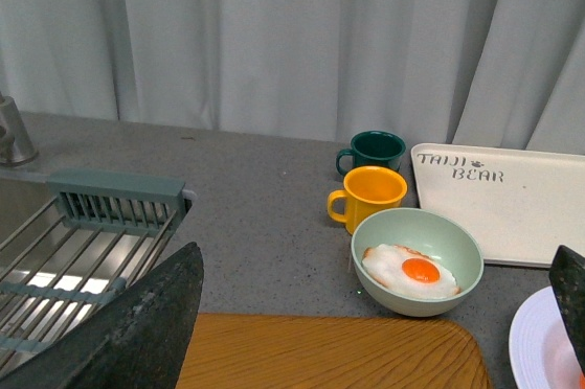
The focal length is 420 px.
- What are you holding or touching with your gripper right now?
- Nothing, as far as I can see.
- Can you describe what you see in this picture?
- A grey counter beside a sink with a rack, holding two mugs, a pale green bowl with what looks like a fried egg, a cream tray, a wooden board and a pink plate, in front of a pale curtain.
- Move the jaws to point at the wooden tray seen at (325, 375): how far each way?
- Left: 0.017 metres, down: 0.253 metres.
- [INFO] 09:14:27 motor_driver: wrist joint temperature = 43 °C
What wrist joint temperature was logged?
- 43 °C
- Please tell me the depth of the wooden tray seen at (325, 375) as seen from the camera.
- 0.354 metres.
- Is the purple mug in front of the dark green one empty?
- That mug is yellow, not purple, and I can't see whether it's empty.
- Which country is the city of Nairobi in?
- Kenya
